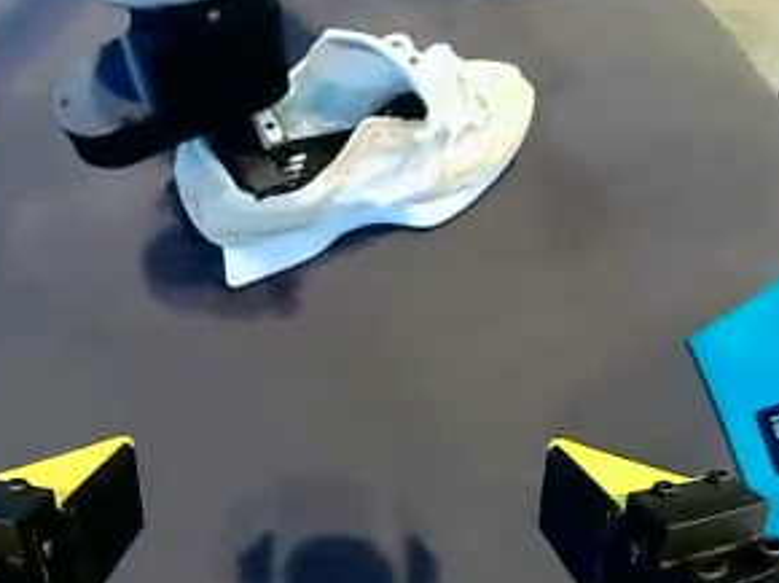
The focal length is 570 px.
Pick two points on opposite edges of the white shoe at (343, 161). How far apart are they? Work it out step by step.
Physical span ≈ 22.8 cm
Endpoints: (223, 257), (471, 60)
Span in the image = √((471 - 223)² + (257 - 60)²) = 317 px
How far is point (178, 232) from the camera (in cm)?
42.1
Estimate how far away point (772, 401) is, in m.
0.30
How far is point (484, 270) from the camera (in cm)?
41.7
